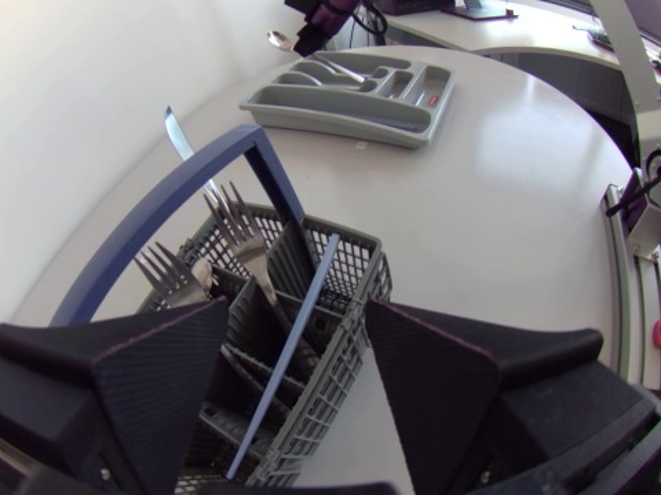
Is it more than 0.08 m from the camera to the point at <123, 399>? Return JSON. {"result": false}
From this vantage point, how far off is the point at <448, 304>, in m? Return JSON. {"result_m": 0.298}
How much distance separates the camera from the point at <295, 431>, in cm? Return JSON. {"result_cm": 15.2}
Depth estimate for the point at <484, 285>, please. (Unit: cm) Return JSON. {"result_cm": 30.2}
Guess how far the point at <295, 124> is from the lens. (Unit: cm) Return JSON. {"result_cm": 51.8}
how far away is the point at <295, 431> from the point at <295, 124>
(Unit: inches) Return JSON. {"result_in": 19.2}
